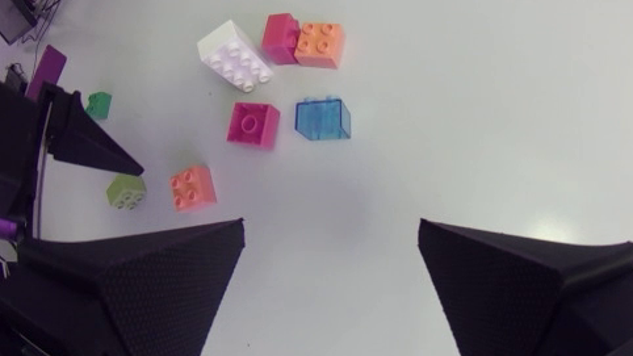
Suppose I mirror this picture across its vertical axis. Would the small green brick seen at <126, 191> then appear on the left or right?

Right.

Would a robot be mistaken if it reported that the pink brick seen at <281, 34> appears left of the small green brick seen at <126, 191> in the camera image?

Yes.

